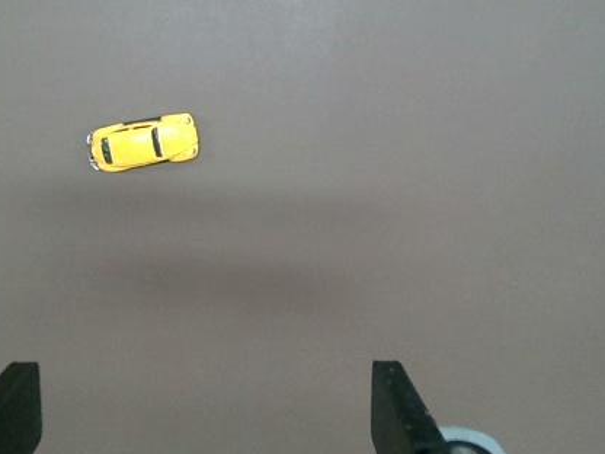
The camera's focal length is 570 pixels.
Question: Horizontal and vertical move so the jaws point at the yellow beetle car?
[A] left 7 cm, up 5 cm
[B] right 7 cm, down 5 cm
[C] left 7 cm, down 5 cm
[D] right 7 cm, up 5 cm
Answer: A

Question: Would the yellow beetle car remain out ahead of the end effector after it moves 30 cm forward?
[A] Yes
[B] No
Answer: A

